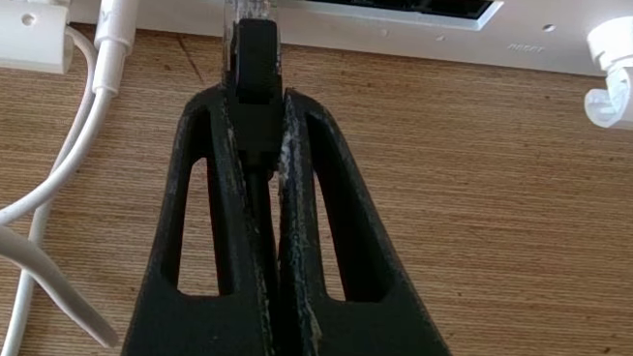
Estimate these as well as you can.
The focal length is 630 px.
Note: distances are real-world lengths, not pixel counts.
distance between pixel (80, 148) and pixel (212, 53) = 5.0 centimetres
pixel (273, 75) depth (from camera) = 11.9 centimetres
camera-to-pixel (62, 193) distance = 13.6 centimetres
pixel (603, 58) observed depth = 15.7 centimetres
pixel (212, 53) camera distance = 15.7 centimetres
closest between pixel (80, 148) and pixel (520, 120) = pixel (80, 148)
